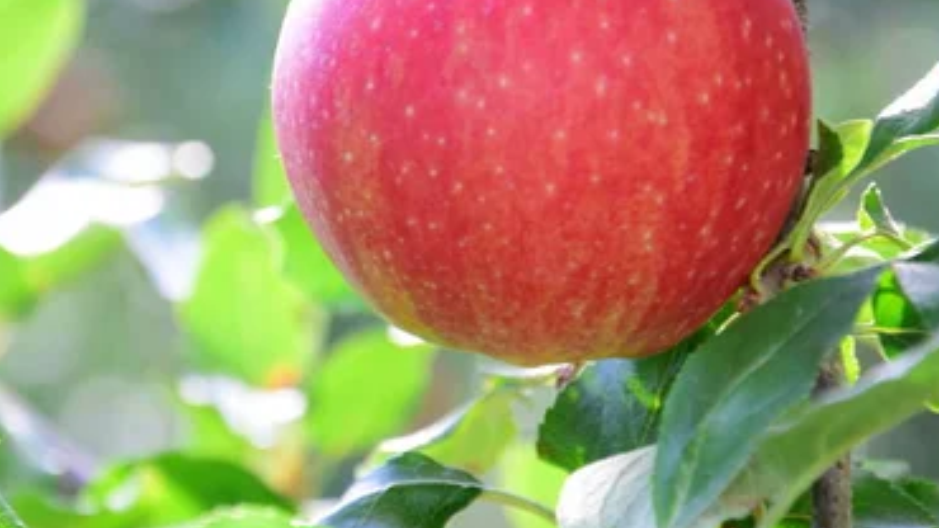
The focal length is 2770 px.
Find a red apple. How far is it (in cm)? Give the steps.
Position in the image: (541, 120)
Edge pixels: (277, 69), (800, 166)
Apparent span = √((800 − 277)² + (166 − 69)²) = 532 px
Actual span ≈ 8.0 cm
Distance from the camera = focal length × actual span / apparent span = 2770 × 8.0 / 532 = 41.7 cm
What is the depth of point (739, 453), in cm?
37.8
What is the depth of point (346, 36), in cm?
42.3
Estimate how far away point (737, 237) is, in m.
0.421
